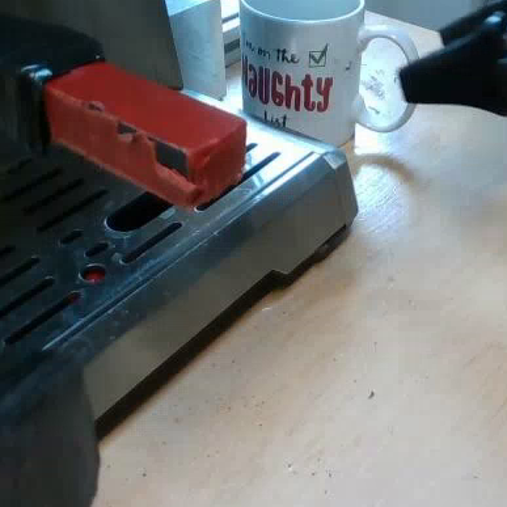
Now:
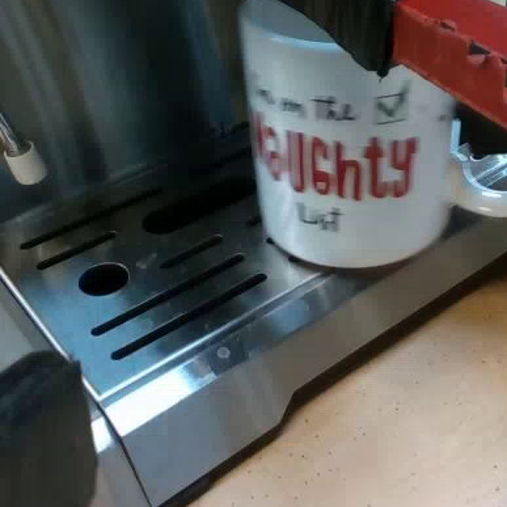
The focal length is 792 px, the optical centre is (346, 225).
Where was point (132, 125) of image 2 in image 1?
out of view
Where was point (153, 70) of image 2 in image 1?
out of view
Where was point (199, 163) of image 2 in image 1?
out of view
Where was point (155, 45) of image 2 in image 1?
out of view
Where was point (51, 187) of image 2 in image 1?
out of view
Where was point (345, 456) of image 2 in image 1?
out of view
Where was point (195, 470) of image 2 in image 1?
out of view
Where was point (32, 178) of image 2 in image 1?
out of view
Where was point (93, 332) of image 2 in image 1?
out of view
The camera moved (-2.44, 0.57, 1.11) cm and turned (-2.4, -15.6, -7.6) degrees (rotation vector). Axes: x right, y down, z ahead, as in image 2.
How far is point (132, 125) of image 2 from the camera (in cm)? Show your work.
Match in image 1: out of view, so can't triangulate
Depth by eye: about 36.2 cm
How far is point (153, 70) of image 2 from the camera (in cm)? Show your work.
Match in image 1: out of view, so can't triangulate
Depth by eye: about 35.5 cm
